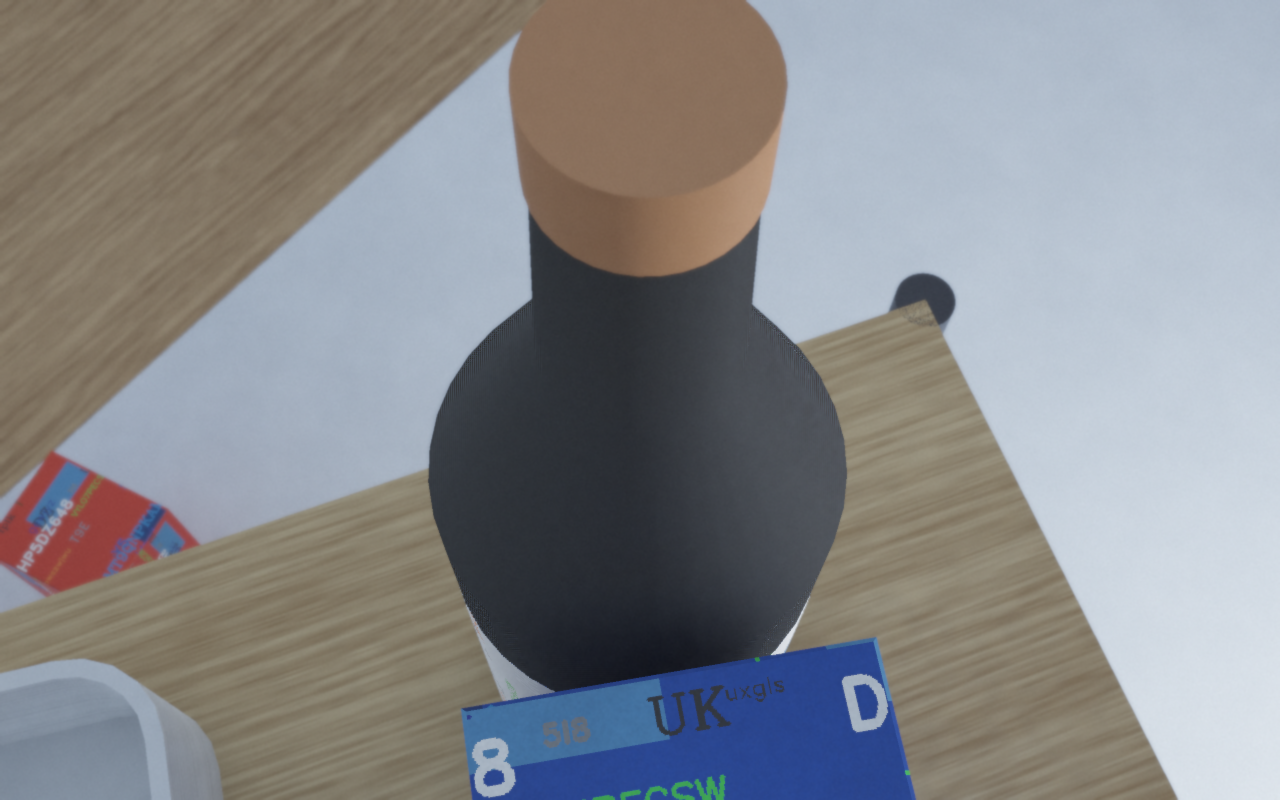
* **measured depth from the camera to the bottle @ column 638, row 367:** 18.4 centimetres
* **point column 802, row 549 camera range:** 24.2 centimetres
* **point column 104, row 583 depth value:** 43.9 centimetres
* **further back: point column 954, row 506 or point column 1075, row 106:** point column 1075, row 106
